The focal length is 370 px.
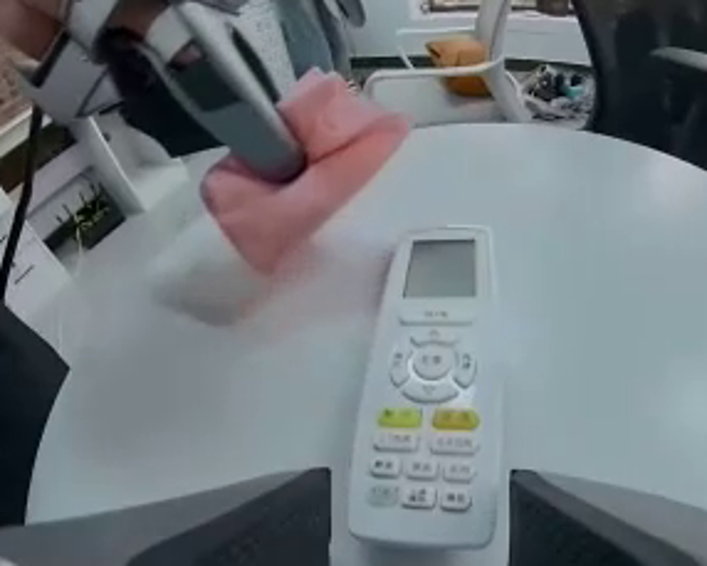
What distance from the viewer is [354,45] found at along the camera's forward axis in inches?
109.87

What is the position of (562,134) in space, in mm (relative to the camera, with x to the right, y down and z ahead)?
(160, -119, 253)

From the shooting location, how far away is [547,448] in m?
0.11

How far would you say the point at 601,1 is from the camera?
45.1 centimetres

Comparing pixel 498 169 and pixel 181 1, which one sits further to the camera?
pixel 498 169

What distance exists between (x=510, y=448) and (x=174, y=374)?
0.17 m

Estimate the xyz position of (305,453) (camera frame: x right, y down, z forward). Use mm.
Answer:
(-20, 67, 141)

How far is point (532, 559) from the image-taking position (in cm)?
7.8

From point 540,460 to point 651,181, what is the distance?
200 millimetres

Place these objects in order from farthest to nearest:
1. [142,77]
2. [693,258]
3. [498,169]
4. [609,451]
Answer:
[498,169] > [142,77] > [693,258] > [609,451]

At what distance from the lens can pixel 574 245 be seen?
0.17 metres

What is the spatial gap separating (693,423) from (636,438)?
25 millimetres

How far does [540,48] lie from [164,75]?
9.257 ft

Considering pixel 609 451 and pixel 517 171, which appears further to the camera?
pixel 517 171

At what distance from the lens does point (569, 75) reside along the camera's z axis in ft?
5.52

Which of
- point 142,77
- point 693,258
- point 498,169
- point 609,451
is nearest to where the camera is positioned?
point 609,451

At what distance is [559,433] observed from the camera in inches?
4.57

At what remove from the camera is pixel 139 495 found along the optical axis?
0.15 m

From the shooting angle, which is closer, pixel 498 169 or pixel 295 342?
pixel 295 342

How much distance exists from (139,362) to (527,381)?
204 millimetres

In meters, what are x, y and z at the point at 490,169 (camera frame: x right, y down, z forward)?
(0.094, -0.081, 0.243)

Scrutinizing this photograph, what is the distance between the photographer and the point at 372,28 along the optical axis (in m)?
2.64

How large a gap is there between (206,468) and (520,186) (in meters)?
0.23
